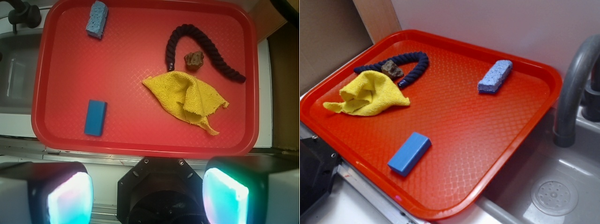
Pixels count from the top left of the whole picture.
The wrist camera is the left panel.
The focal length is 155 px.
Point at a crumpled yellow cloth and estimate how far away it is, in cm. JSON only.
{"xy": [188, 99], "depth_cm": 25.6}
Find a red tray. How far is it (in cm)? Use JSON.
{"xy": [141, 147], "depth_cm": 27.2}
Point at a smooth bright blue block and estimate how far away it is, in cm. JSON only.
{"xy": [95, 117], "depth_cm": 27.0}
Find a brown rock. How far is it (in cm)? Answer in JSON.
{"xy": [193, 59], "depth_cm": 26.6}
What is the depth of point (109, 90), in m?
0.287
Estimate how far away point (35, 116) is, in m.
0.271
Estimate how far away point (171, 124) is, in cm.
28.1
